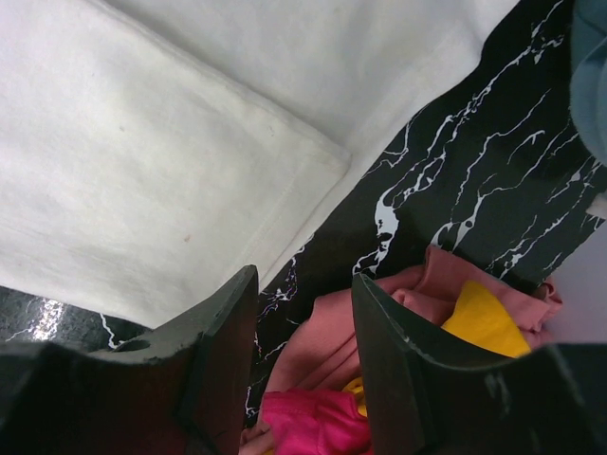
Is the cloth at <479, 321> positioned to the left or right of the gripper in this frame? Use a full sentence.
Measured against the claw, the cloth at <479, 321> lies right.
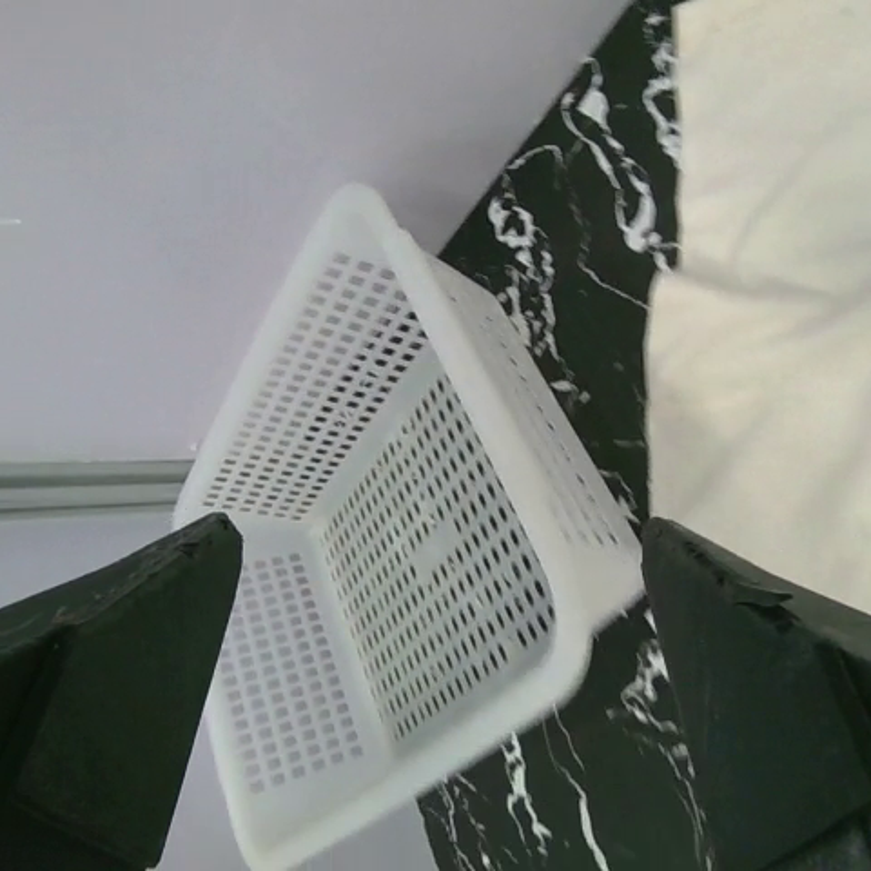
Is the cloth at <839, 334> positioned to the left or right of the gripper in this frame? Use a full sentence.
Measured against the claw, the cloth at <839, 334> lies right.
